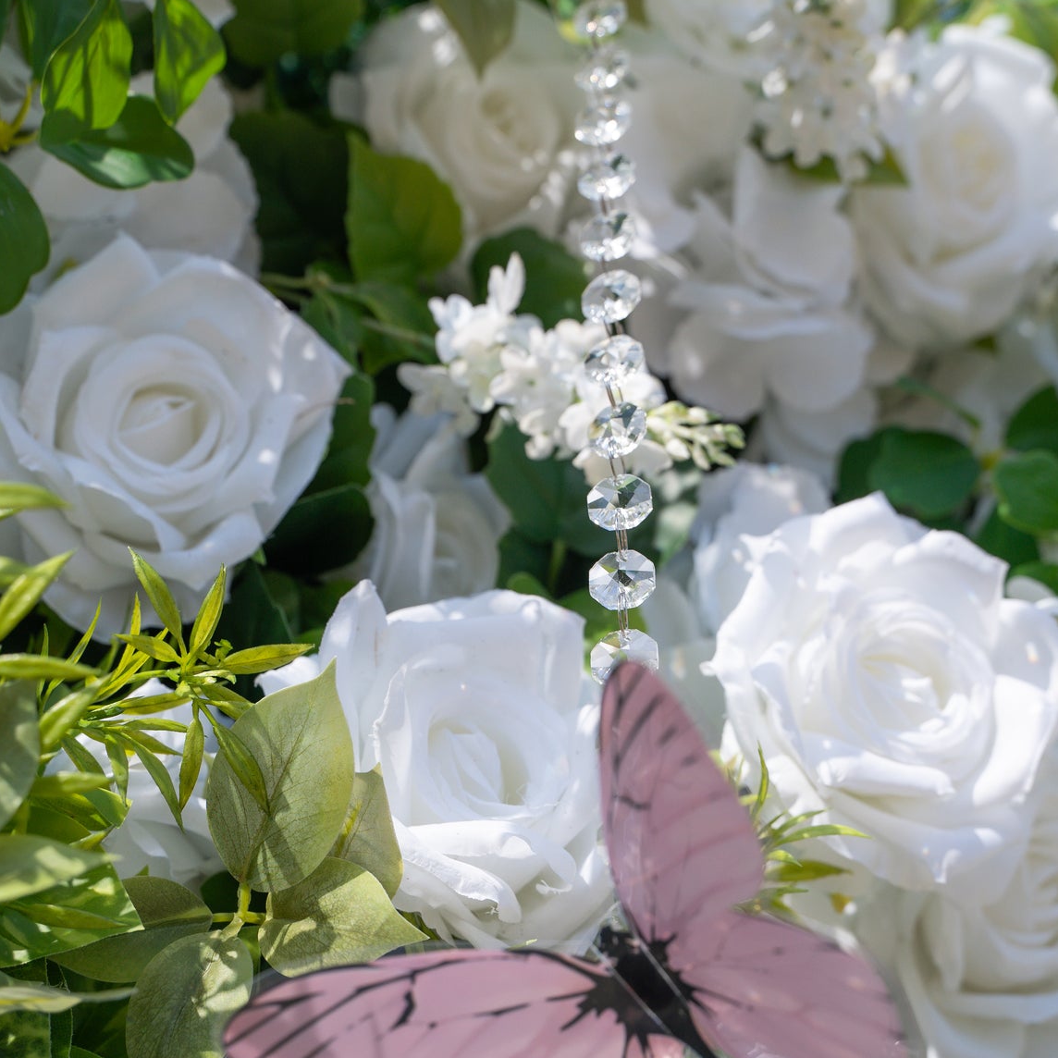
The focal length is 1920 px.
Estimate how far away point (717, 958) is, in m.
0.35
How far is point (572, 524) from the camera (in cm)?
50.9
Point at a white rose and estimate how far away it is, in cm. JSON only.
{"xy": [143, 419], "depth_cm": 46.2}
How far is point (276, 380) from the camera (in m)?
0.47
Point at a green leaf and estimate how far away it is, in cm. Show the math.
Pixel: (290, 787)
Endpoints: (254, 887), (329, 665)
Size in pixels = sqrt((329 - 254)^2 + (887 - 665)^2) = 234 px
Real size: about 4.7 cm
Distance from the camera = focal length * real size / size in pixels = 1920 * 4.7 / 234 = 38.6 cm
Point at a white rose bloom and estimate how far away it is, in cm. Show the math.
Pixel: (895, 690)
Endpoints: (784, 523), (1006, 879)
Size in pixels = sqrt((1006 - 784)^2 + (879 - 523)^2) = 420 px
Real size: about 10.1 cm
Distance from the camera = focal length * real size / size in pixels = 1920 * 10.1 / 420 = 46.2 cm
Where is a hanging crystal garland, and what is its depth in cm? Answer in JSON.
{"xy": [608, 283], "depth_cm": 44.7}
